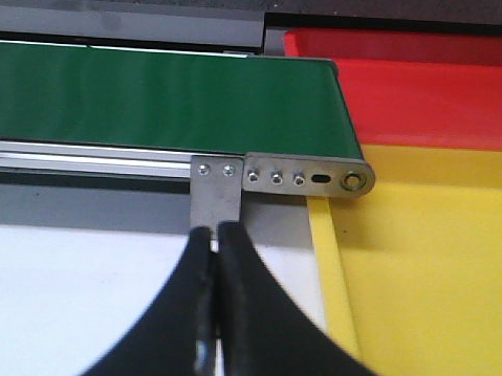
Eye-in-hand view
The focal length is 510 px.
Q: Distance of the green conveyor belt from the lens (centimeters)?
A: 38 centimetres
Q: Do you know how far the fingertips are from the yellow tray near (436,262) (centimeters)?
A: 27 centimetres
Q: Compared with the jaws, is the green conveyor belt on the left or the right?
A: left
